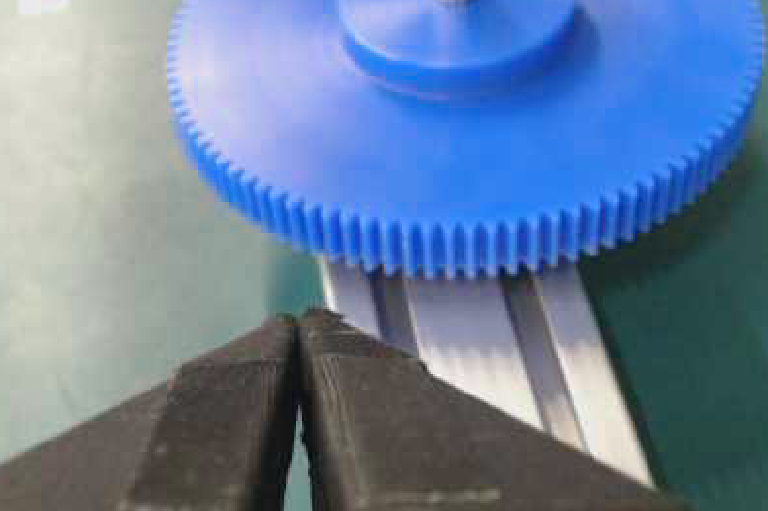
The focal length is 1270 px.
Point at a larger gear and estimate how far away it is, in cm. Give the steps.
Location: (398, 130)
Endpoints: (169, 75), (761, 75)
Size in pixels = 761 - 169 = 592 px
Real size ≈ 14.4 cm
Depth = focal length * real size / size in pixels = 1270 * 14.4 / 592 = 30.9 cm
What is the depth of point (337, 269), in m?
0.328
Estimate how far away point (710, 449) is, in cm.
29.4
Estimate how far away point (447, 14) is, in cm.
31.4
